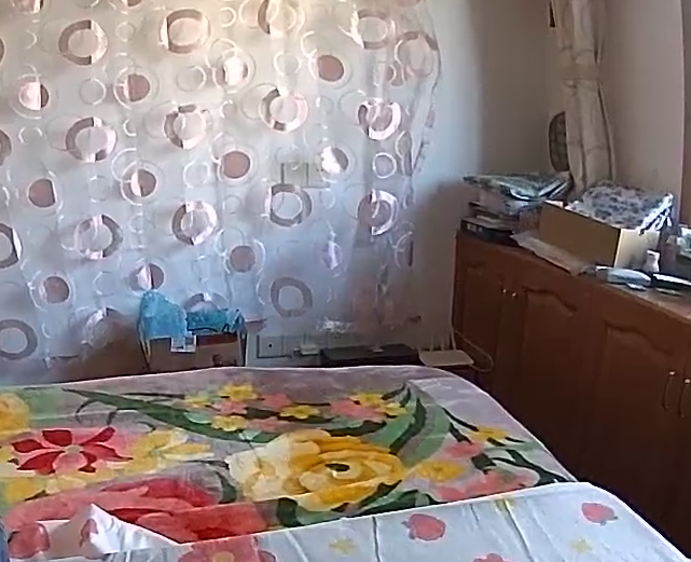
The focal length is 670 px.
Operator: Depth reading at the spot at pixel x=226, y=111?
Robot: ~196 centimeters
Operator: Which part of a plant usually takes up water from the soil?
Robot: The roots
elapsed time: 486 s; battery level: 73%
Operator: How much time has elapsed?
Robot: 486 s
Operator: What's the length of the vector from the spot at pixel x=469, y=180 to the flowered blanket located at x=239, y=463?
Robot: ~146 centimeters
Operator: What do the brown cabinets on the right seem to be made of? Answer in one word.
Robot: Wood
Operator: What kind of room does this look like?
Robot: It looks like a bedroom with a bed in the foreground.
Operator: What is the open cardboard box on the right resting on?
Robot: On top of the brown cabinets
